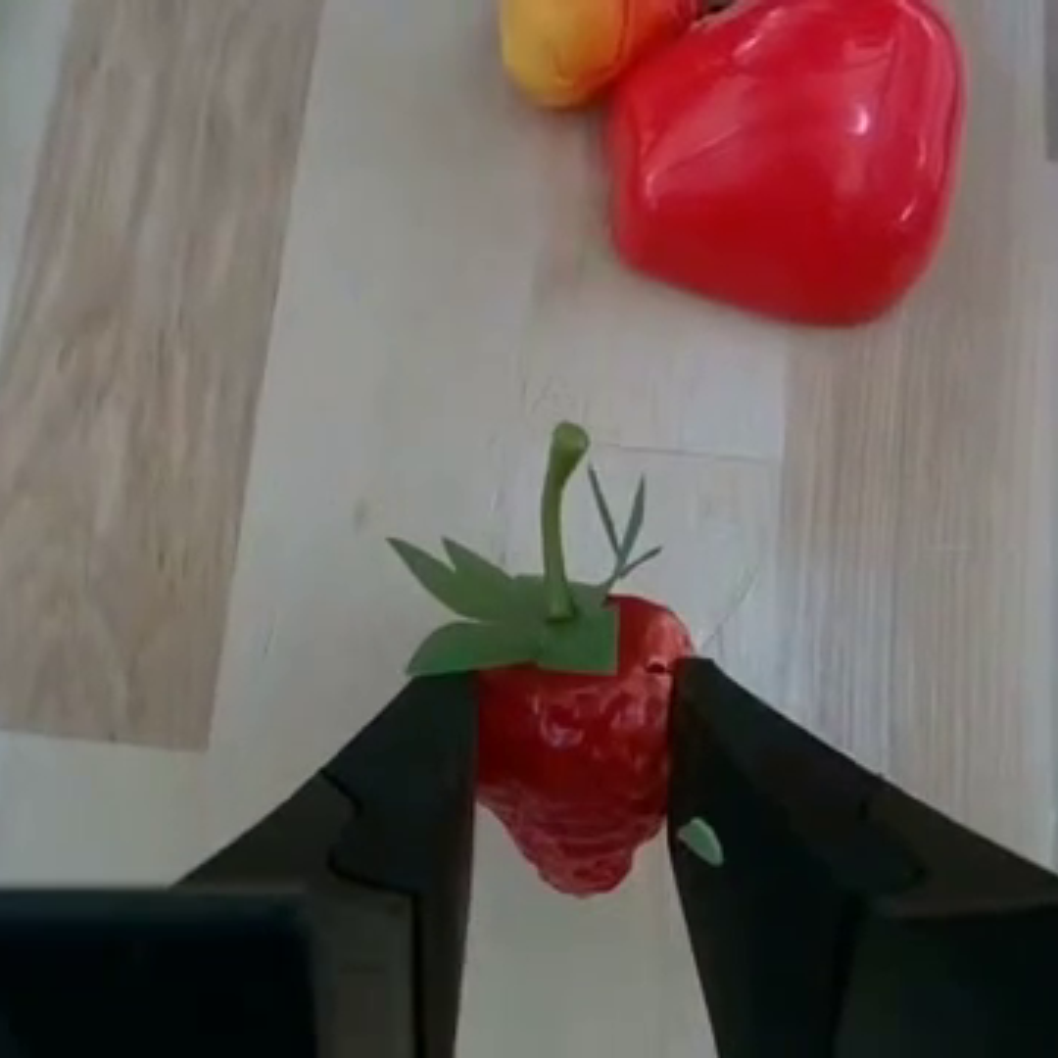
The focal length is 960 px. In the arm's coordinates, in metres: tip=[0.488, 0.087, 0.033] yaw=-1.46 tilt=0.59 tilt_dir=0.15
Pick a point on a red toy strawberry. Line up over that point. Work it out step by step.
Red toy strawberry: at (565, 747)
Spot straight below the gripper: (572, 692)
Gap right in the image ≈ -0.001 m
Gap up in the image ≈ -0.006 m
Image right, in the arm's axes = (cos(yaw), sin(yaw)) = (cos(-1.46), sin(-1.46)) = (0.111, -0.994)
Image up, in the arm's axes = (-sin(yaw), cos(yaw)) = (0.994, 0.111)
Move = gap right × image right + gap up × image up = -0.001 × (0.111, -0.994) + (-0.006) × (0.994, 0.111) = (-0.006, 0.000) m
Goal = tip + move = (0.488, 0.087) + (-0.006, 0.000) = (0.482, 0.087) m
Length of the move = √((-0.006)² + 0.000²) = 0.006 m
Lined up before the move (within 0.02 m)? 0.006 < 0.02, so yes
